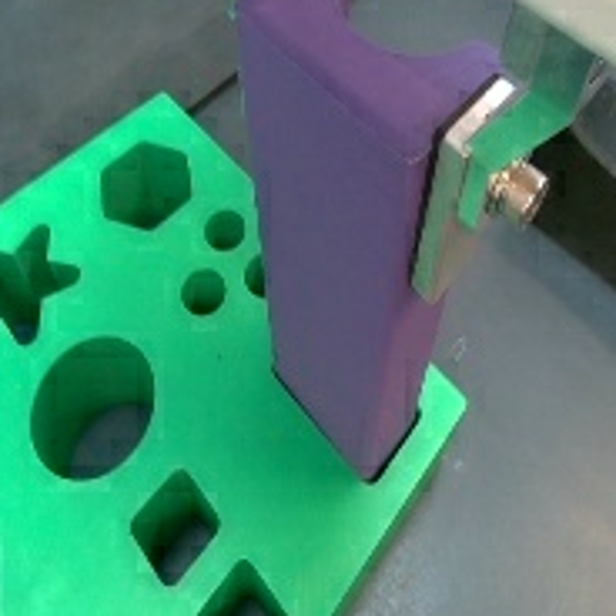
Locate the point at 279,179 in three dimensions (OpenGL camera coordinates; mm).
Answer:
(-8, 27, -147)

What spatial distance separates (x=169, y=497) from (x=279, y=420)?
5.2cm

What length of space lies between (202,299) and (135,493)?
0.287ft

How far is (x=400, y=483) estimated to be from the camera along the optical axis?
0.22 meters

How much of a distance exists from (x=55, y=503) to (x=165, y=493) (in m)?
0.04

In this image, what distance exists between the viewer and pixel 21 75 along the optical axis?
321mm

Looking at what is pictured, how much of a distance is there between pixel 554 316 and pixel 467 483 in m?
0.11

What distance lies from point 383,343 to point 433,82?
5.7 cm

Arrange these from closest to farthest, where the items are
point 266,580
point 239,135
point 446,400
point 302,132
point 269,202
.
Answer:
point 302,132
point 269,202
point 266,580
point 446,400
point 239,135

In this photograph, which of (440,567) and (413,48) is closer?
(440,567)

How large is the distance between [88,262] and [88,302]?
0.02 metres

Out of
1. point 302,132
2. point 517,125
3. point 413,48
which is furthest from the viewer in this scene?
point 413,48

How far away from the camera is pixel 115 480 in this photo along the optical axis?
21.6 centimetres

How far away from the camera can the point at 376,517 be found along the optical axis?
21.3cm

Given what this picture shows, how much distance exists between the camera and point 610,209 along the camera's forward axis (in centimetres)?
31.0

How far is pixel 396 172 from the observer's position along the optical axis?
10.8 centimetres

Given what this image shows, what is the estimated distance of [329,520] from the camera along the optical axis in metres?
0.21

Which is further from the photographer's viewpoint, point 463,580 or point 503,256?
point 503,256

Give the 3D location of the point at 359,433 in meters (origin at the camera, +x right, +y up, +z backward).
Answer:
(0.019, -0.034, -0.192)

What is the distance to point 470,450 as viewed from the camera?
0.28 metres

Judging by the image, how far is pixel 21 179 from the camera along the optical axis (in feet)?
1.07

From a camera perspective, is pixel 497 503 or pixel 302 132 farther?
pixel 497 503

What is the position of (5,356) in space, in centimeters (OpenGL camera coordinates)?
(-13.7, -1.6, -23.9)
